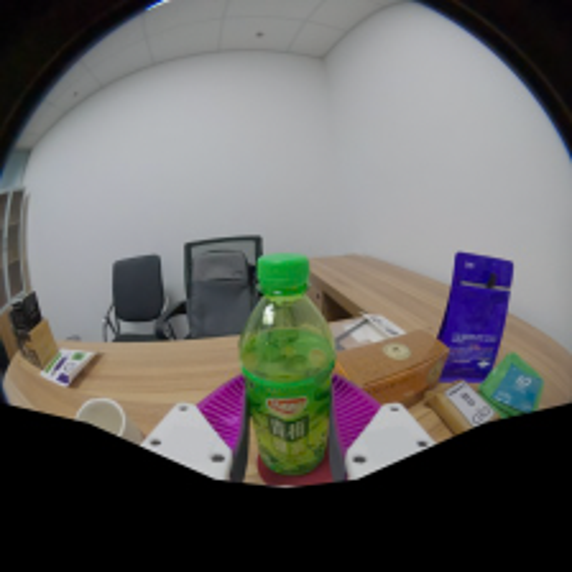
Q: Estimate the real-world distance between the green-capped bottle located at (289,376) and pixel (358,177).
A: About 1365 millimeters
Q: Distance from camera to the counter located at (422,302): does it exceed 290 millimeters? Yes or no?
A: Yes
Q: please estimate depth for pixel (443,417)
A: About 183 millimeters
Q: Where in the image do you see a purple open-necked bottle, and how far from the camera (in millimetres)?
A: No purple open-necked bottle in view
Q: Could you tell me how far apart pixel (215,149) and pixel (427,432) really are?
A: About 1605 millimeters
